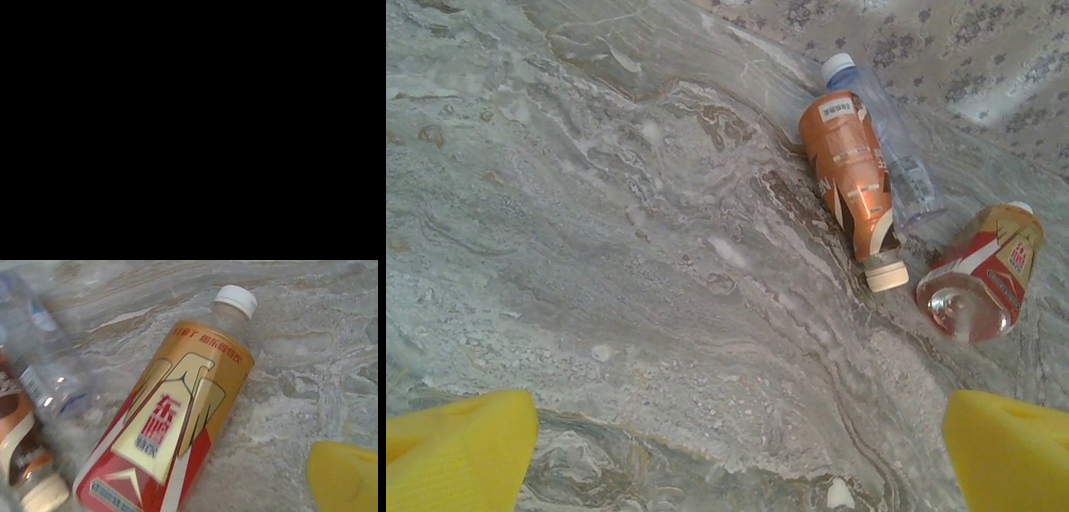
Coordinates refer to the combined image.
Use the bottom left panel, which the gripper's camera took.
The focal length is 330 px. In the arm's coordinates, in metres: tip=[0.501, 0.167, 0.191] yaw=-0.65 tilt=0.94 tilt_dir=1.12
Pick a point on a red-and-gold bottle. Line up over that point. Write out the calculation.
Red-and-gold bottle: pixel (162, 429)
Going straight down, the gripper lands at: (208, 485)
Offset right in the image ≈ -0.018 m
Offset up in the image ≈ 0.029 m
Image right, in the arm's axes = (cos(yaw), sin(yaw)) = (cos(-0.65), sin(-0.65)) = (0.796, -0.605)
Image up, in the arm's axes = (-sin(yaw), cos(yaw)) = (0.605, 0.796)
Move = offset right × image right + offset up × image up = -0.018 × (0.796, -0.605) + 0.029 × (0.605, 0.796) = (0.003, 0.034) m
New position = tip + move = (0.501, 0.167) + (0.003, 0.034) = (0.504, 0.201) m
Distance to move = √(0.003² + 0.034²) = 0.034 m
Lined up already (within 0.02 m)? 0.034 ≥ 0.02, so no
